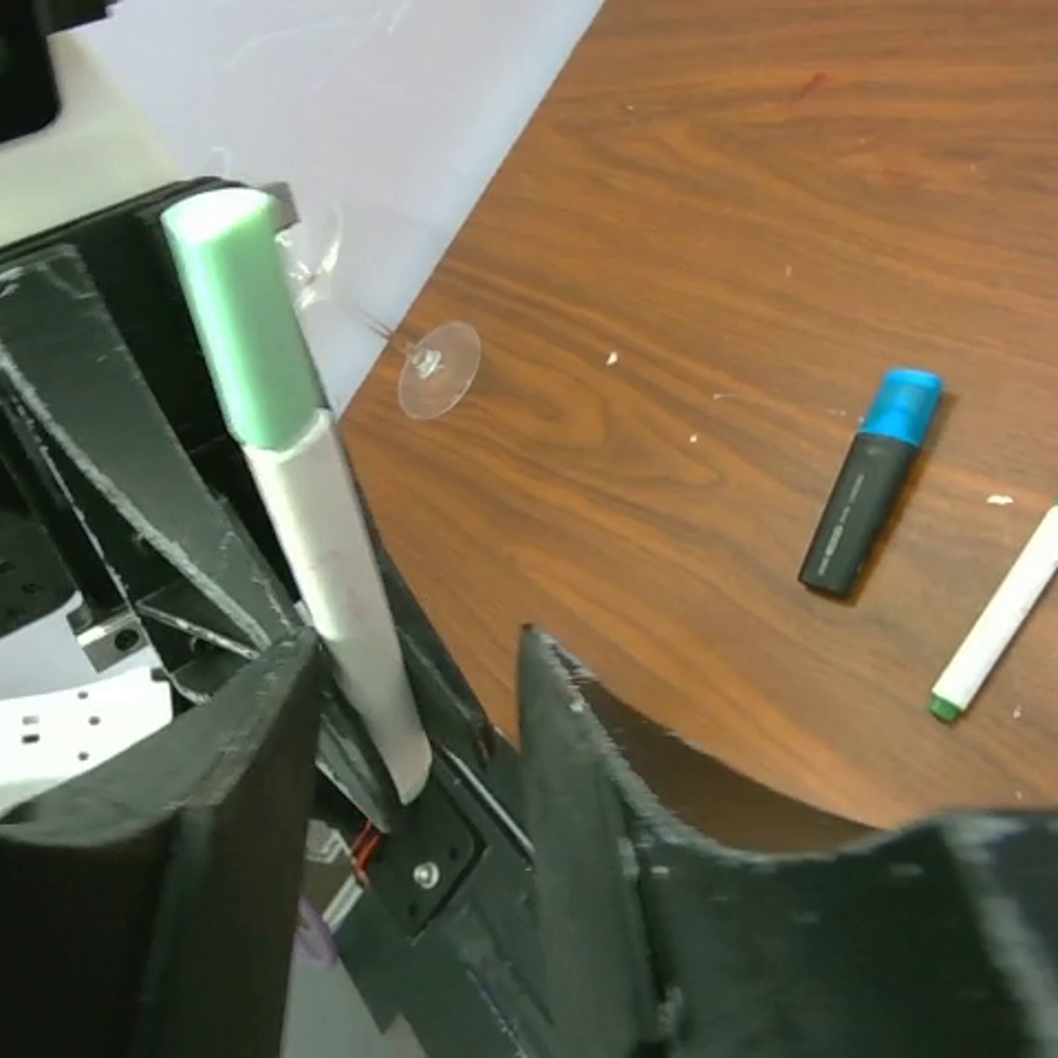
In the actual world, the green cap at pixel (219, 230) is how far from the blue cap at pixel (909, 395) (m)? About 0.369 m.
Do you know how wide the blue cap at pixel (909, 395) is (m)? About 0.025 m.
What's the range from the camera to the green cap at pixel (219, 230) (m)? About 0.094 m.
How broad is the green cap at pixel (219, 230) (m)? About 0.012 m.
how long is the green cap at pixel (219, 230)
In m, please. About 0.032 m.
